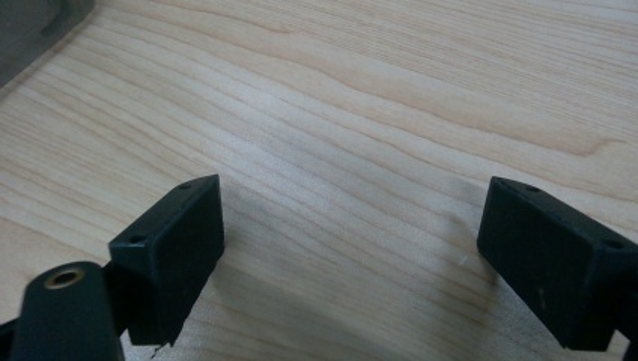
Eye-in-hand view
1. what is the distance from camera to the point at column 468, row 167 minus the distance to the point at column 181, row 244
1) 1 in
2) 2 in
2
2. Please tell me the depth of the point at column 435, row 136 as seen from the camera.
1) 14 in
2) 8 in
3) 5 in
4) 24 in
3
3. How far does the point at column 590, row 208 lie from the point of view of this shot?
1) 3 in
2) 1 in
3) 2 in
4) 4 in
4
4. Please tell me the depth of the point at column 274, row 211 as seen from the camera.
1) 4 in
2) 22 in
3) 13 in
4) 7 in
1
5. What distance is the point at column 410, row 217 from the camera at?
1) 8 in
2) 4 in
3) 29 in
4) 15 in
2
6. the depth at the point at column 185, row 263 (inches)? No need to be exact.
3 in.
